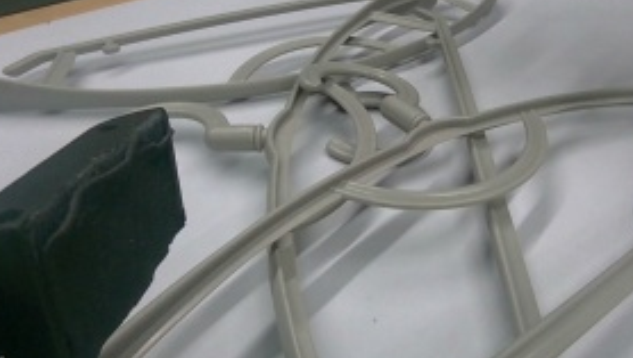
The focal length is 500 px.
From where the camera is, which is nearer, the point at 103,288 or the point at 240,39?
the point at 103,288

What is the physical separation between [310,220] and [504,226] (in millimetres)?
80

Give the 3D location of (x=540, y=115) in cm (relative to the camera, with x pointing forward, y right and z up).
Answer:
(25.2, 12.1, 3.4)

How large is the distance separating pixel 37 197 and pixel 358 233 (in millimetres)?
157

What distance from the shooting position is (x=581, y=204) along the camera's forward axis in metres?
0.219

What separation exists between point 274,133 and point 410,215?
7.6cm

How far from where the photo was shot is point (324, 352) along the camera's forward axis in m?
0.171

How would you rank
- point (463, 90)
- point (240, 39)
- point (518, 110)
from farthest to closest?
point (240, 39)
point (463, 90)
point (518, 110)

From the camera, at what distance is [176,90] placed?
29.0 centimetres

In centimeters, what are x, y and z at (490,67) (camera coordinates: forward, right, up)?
(32.9, 12.2, 7.8)

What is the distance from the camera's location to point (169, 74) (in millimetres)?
332

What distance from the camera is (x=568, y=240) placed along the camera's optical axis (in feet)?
0.662

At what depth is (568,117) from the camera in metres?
0.279

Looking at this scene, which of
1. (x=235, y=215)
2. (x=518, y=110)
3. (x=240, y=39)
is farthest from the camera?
(x=240, y=39)

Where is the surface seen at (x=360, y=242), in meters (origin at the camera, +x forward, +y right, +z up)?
(0.208, 0.019, -0.026)

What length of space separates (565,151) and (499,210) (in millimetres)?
78

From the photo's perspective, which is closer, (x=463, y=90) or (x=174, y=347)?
(x=174, y=347)

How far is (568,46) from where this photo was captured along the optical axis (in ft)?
1.159

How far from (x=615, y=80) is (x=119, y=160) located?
0.337m

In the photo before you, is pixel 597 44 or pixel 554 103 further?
pixel 597 44

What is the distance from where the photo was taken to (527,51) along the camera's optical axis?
13.78 inches

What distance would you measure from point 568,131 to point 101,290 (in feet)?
0.865

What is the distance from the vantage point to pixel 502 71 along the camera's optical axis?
1.066 feet
